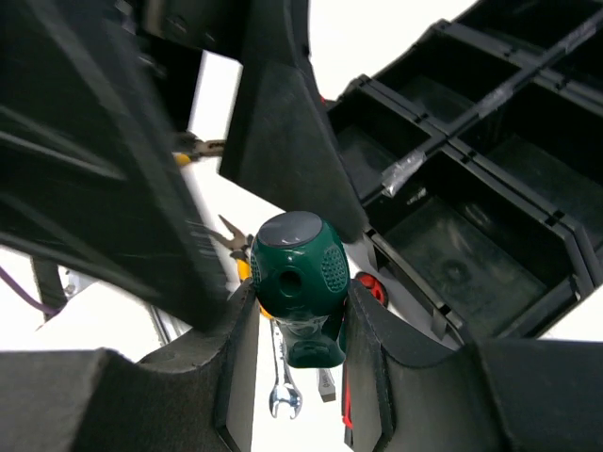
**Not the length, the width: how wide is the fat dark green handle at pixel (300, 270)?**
0.03 m

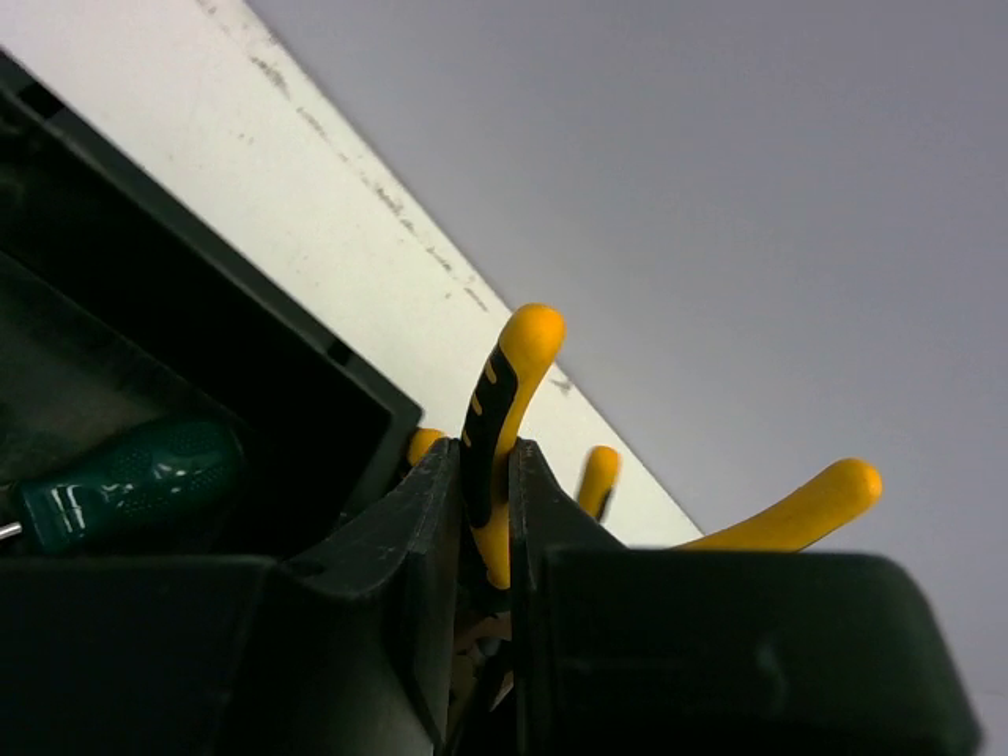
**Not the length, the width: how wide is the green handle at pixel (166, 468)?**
0.03 m

